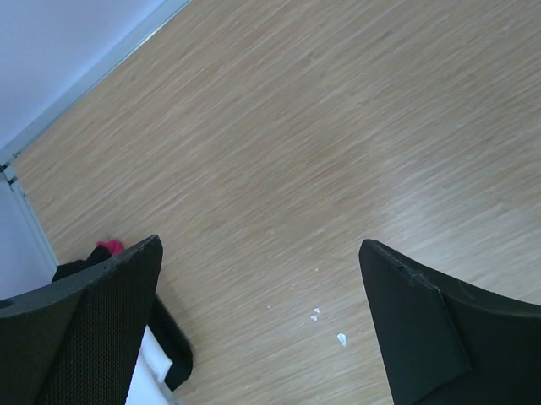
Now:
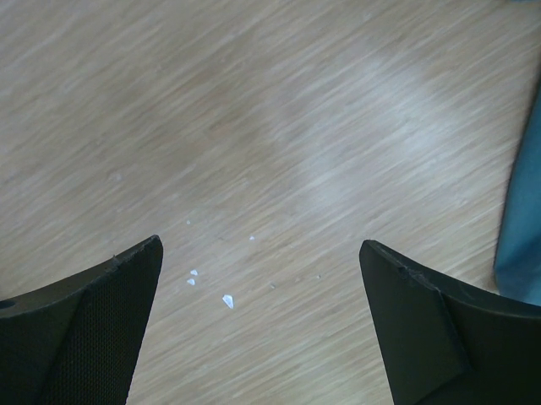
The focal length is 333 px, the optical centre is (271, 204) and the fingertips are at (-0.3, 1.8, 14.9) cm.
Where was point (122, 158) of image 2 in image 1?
[277, 219]
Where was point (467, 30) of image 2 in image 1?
out of view
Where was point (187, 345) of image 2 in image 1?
[304, 374]
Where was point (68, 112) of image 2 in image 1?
[247, 188]
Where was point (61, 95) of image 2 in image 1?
[244, 178]
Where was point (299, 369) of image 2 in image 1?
out of view
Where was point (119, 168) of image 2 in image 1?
[274, 226]
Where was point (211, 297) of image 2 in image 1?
[328, 333]
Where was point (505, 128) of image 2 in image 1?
out of view
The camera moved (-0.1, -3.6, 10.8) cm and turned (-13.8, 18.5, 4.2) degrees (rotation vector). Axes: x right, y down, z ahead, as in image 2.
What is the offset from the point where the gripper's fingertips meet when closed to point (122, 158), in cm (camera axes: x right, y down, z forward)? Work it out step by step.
Same point in image 1: (277, 219)
Lens distortion: small
Without the rotation = (277, 219) rotated by (13.8, -18.5, -4.2) degrees = (163, 140)
Parallax in x = 163 − 122 = 41 px
Pixels from centre = 163 − 271 = -108 px
Depth = (focal length × move right − pixels from centre × move ahead) ÷ parallax = (333 × (-0.1) − (-108) × 10.8) ÷ 41 = (-33.3 − (-1166.4)) ÷ 41 = 1133.1 ÷ 41 = 27.6 cm
Right of the camera = (x − centre x) × depth ÷ focal length = (122 − 271) × 27.6 ÷ 333 = -12.3 cm
Down from the camera = (y − centre y) × depth ÷ focal length = (158 − 204) × 27.6 ÷ 333 = -3.8 cm
From the fingertips = (right, down, depth) − fingertips = (-12.3, -3.8, 27.6) − (-0.3, 1.8, 14.9) = (-12.0, -5.6, 12.7) cm
Between the fingers? no
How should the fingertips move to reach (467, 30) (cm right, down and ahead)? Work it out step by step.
Same point in image 1: out of view, so can't triangulate
Depth by eye ≈ 26.5 cm
Right of the camera ≈ 15.9 cm
Down from the camera ≈ -14.0 cm
From the fingertips = (right, down, depth) − fingertips = (15.9, -14.0, 26.5) − (-0.3, 1.8, 14.9) = (16.2, -15.8, 11.6) cm
Between the fingers? no
